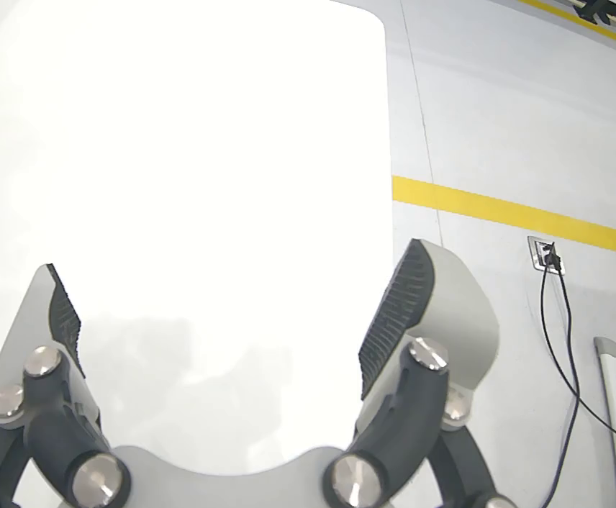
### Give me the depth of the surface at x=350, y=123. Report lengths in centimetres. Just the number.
33.5

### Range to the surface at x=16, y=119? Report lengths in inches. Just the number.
9.3

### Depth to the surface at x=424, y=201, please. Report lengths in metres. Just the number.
1.189

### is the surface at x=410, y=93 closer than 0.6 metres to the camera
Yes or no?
no

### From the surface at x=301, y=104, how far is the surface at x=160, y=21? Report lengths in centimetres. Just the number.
17.2

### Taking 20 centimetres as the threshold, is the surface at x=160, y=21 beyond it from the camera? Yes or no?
yes

